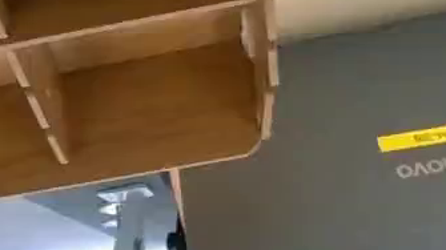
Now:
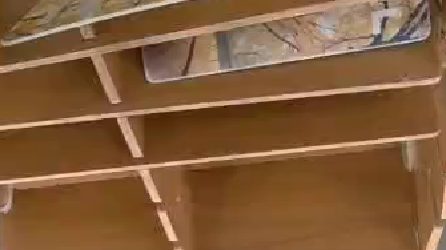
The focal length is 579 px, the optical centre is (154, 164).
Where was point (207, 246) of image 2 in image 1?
[79, 138]
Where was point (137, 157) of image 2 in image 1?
[2, 38]
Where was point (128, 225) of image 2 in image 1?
[3, 124]
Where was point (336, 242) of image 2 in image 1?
[190, 123]
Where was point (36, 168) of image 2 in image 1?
out of view
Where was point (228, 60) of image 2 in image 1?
out of view
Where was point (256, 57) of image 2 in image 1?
out of view
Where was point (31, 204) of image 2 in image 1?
out of view
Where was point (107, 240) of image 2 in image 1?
out of view
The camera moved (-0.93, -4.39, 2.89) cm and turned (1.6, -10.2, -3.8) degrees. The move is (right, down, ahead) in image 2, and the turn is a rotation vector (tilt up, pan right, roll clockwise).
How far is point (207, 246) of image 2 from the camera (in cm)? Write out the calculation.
In image 1: (79, 138)
Lens distortion: small
Without the rotation = (79, 138) rotated by (-1.6, 10.2, 3.8) degrees = (184, 153)
Disparity in y = 153 − 246 = -93 px
Pixels from centre = 153 − 164 = -11 px
Depth = (focal length × move down − pixels from centre × move ahead) / disparity = (579 × (-4.39) − (-11) × 2.89) / (-93) = (-2541.81 − (-31.79)) / (-93) = -2510.02 / (-93) = 27.0 cm
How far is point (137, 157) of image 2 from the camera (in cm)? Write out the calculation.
In image 1: (2, 38)
Lens distortion: small
Without the rotation = (2, 38) rotated by (-1.6, 10.2, 3.8) degrees = (117, 52)
Disparity in y = 52 − 157 = -105 px
Pixels from centre = 52 − 164 = -112 px
Depth = (focal length × move down − pixels from centre × move ahead) / disparity = (579 × (-4.39) − (-112) × 2.89) / (-105) = (-2541.81 − (-323.68)) / (-105) = -2218.13 / (-105) = 21.1 cm
